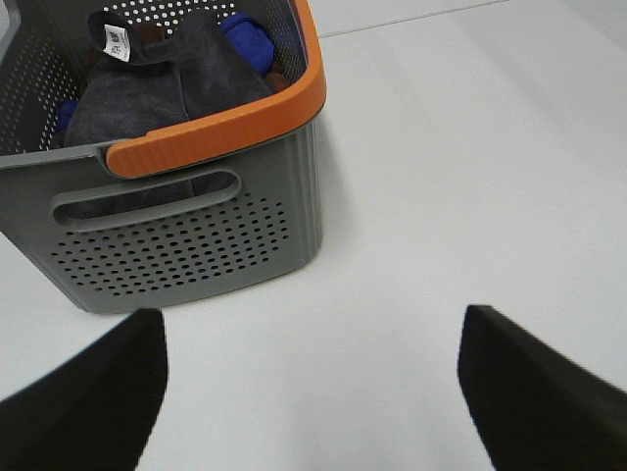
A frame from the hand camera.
1. The spot at (250,35) — depth? No need to be exact. Tell me briefly.
Depth: 0.55 meters.
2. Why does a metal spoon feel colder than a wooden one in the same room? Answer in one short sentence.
Metal carries heat away from your hand faster than wood does.
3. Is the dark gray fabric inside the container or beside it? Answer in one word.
Inside
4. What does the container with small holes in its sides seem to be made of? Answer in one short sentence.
It seems to be made of plastic.
5. Depth-wise, the gray basket at (197,246) or the small white tag at (117,41): which comes first? Tell me briefly.
The gray basket, by the look of it.
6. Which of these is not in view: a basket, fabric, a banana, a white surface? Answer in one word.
Banana
